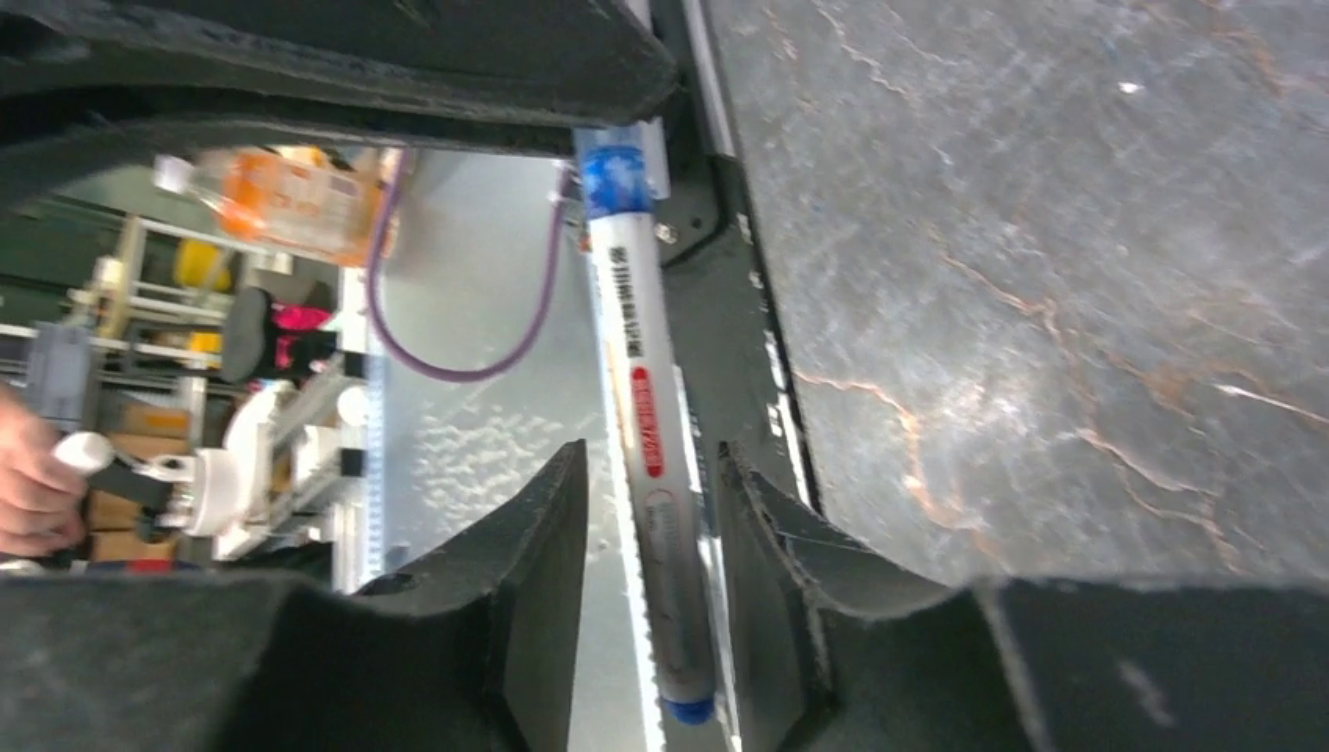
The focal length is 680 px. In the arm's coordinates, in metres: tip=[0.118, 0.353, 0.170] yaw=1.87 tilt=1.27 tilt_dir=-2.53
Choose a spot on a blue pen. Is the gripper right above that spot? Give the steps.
Blue pen: at (616, 191)
Spot straight below the gripper: (956, 495)
Offset right in the image ≈ 0.031 m, after correcting for the viewing angle (in raw pixels, the point is left of the landing spot)
Offset up in the image ≈ 0.036 m
Image right, in the arm's axes = (cos(yaw), sin(yaw)) = (cos(1.87), sin(1.87)) = (-0.295, 0.956)
Image up, in the arm's axes = (-sin(yaw), cos(yaw)) = (-0.956, -0.295)
Move = offset right × image right + offset up × image up = 0.031 × (-0.295, 0.956) + 0.036 × (-0.956, -0.295) = (-0.044, 0.019) m
New position = tip + move = (0.118, 0.353) + (-0.044, 0.019) = (0.074, 0.372) m
Distance to move = √((-0.044)² + 0.019²) = 0.048 m
Lined up (within 0.02 m)? 0.048 ≥ 0.02, so no
